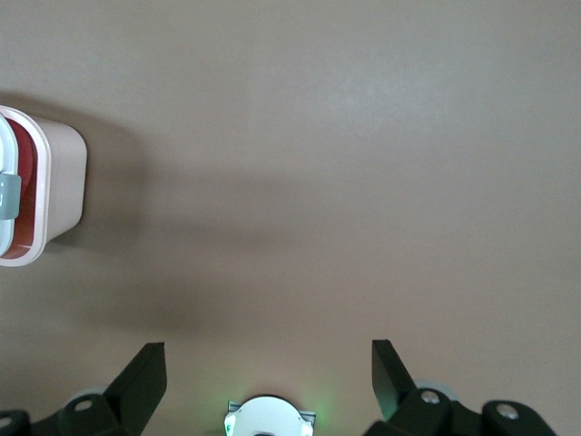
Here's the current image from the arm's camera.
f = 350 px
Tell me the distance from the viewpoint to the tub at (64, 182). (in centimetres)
I'd say 54.5 cm.
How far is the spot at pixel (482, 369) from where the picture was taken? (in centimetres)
68.6 cm or so.
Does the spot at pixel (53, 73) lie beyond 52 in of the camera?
Nope.
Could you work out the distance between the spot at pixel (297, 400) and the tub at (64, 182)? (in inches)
Estimated: 23.6 in.
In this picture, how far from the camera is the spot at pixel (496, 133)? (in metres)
0.580 m, roughly.
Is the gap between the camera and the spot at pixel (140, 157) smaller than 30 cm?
Nope.
